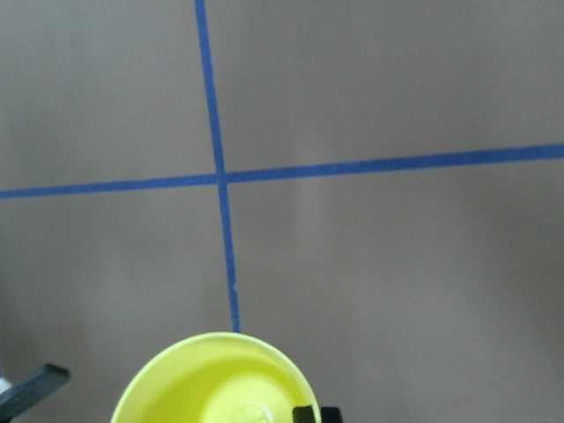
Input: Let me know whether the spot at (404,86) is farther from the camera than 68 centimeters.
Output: No
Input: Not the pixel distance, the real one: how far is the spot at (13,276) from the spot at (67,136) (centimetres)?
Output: 21.7 centimeters
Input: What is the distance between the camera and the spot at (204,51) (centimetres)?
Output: 36.6 centimeters
